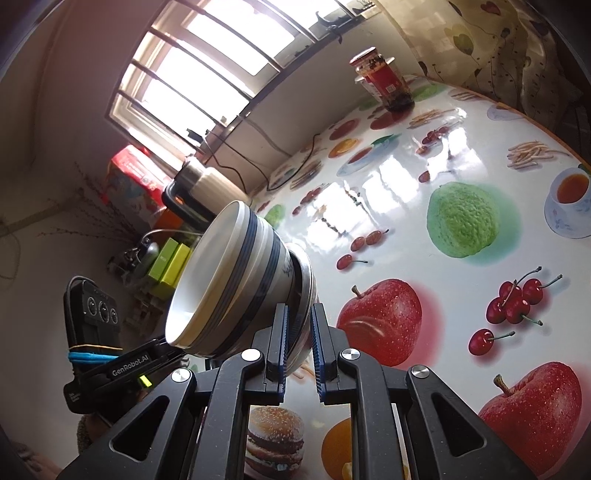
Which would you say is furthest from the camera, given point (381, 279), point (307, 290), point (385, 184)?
point (385, 184)

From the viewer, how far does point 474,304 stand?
119mm

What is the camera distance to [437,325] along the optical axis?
0.438 ft

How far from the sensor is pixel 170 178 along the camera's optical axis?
2.547 feet

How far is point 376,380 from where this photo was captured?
0.060 metres

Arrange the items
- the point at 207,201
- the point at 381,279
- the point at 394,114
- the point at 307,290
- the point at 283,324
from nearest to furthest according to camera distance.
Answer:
the point at 283,324 < the point at 307,290 < the point at 381,279 < the point at 394,114 < the point at 207,201

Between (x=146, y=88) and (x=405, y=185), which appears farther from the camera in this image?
(x=146, y=88)

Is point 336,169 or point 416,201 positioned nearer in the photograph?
point 416,201

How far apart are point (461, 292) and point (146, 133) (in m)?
1.100

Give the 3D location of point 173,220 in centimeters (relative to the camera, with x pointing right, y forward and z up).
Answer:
(-42.6, 70.7, 10.8)

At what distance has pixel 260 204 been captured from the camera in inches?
24.23

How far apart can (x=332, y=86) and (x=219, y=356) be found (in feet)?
2.237

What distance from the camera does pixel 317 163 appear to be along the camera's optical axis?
484mm

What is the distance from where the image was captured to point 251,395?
6.3cm

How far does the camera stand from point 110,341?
0.517 ft

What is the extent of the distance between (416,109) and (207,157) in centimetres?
69.3

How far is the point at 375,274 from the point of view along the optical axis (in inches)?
8.10

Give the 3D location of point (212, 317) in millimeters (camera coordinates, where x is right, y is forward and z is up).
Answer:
(-40, 101, -32)

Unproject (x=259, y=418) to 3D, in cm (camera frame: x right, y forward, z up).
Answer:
(-3.8, 19.4, -18.0)

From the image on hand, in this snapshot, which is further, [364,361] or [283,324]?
[283,324]

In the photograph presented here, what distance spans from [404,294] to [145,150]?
0.971 metres

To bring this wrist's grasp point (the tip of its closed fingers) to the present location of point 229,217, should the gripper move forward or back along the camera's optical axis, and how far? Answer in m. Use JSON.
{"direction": "forward", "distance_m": 0.031}

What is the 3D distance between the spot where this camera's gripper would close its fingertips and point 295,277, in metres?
0.023

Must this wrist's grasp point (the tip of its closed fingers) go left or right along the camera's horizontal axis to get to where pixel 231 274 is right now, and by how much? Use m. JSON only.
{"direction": "left", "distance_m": 0.031}

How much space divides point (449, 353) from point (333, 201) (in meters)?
0.270

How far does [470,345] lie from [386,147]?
30.6 centimetres

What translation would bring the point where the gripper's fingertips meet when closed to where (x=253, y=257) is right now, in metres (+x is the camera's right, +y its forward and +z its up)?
(-0.022, -0.015, 0.033)
